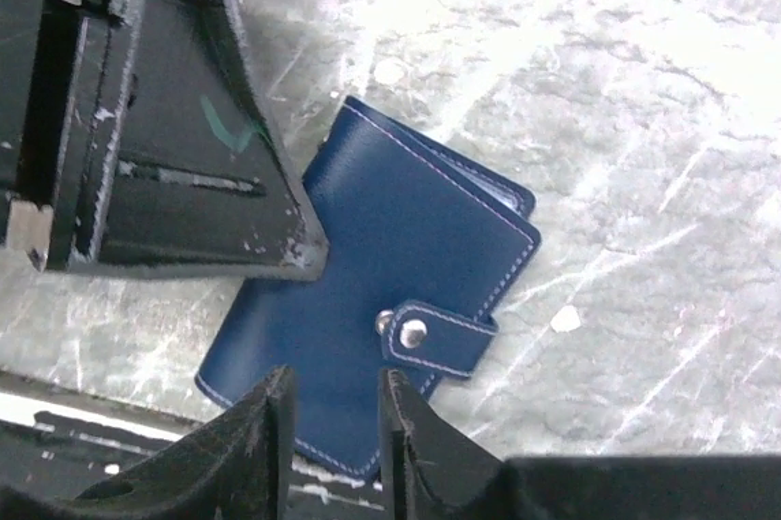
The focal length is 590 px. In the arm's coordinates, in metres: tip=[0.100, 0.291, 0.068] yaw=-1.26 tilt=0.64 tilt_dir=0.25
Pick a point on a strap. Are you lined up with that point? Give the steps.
Strap: pixel (436, 340)
Going straight down, the gripper lands at: (336, 333)
Gap right in the image: about 0.032 m
Gap up in the image: about -0.001 m
Image right, in the arm's axes = (cos(yaw), sin(yaw)) = (cos(-1.26), sin(-1.26)) = (0.306, -0.952)
Image up, in the arm's axes = (-sin(yaw), cos(yaw)) = (0.952, 0.306)
Move = gap right * image right + gap up * image up = 0.032 * (0.306, -0.952) + (-0.001) * (0.952, 0.306) = (0.009, -0.031) m
Goal = tip + move = (0.100, 0.291) + (0.009, -0.031) = (0.109, 0.260) m
Length of the move = sqrt(0.009^2 + (-0.031)^2) = 0.032 m
Lined up (within 0.02 m)? 0.032 >= 0.02, so no
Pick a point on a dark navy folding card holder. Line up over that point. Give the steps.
Dark navy folding card holder: pixel (423, 214)
Going straight down, the gripper lands at: (336, 333)
Gap right in the image: about 0.028 m
Gap up in the image: about 0.039 m
Image right, in the arm's axes = (cos(yaw), sin(yaw)) = (cos(-1.26), sin(-1.26)) = (0.306, -0.952)
Image up, in the arm's axes = (-sin(yaw), cos(yaw)) = (0.952, 0.306)
Move = gap right * image right + gap up * image up = 0.028 * (0.306, -0.952) + 0.039 * (0.952, 0.306) = (0.046, -0.015) m
Goal = tip + move = (0.100, 0.291) + (0.046, -0.015) = (0.146, 0.276) m
Length of the move = sqrt(0.046^2 + (-0.015)^2) = 0.048 m
Lined up to begin with (within 0.02 m)? 0.048 >= 0.02, so no
